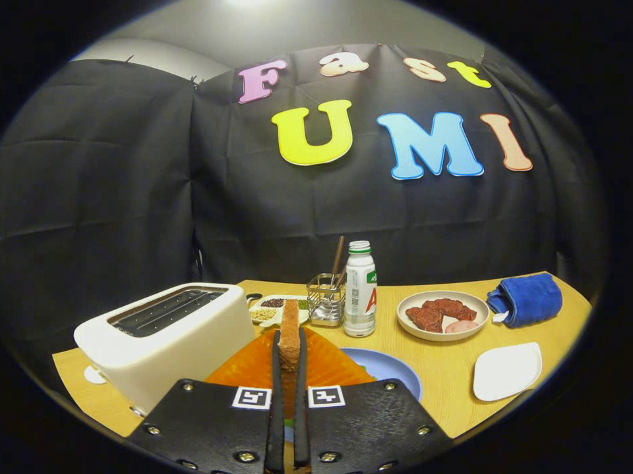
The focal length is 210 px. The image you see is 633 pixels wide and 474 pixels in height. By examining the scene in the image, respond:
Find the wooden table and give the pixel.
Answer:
(446, 388)

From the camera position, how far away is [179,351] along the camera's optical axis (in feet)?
0.401

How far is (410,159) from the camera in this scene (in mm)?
599

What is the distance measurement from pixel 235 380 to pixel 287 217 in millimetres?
676

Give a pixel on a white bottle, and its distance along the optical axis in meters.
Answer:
(361, 289), 0.352 meters

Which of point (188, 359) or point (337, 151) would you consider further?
point (337, 151)

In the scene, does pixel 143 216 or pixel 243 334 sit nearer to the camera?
pixel 243 334

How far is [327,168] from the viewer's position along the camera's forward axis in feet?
2.216

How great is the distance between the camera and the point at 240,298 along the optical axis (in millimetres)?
233

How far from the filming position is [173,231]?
0.729 m

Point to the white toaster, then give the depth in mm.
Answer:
[168, 329], 135 mm

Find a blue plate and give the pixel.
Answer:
[389,372]

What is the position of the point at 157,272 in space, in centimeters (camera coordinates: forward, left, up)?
(64.8, 61.4, -15.9)

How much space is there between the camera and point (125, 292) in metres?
0.504

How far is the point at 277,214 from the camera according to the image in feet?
2.404

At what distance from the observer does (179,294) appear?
240 millimetres

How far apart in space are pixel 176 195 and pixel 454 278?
1127 mm

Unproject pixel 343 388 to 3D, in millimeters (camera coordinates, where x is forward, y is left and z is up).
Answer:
(63, -13, -69)

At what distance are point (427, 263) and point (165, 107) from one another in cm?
130.4

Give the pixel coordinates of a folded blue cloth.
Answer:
(526,299)

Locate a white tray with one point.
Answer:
(508,371)

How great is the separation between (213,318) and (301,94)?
91.2 centimetres

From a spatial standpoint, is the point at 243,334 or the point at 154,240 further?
the point at 154,240
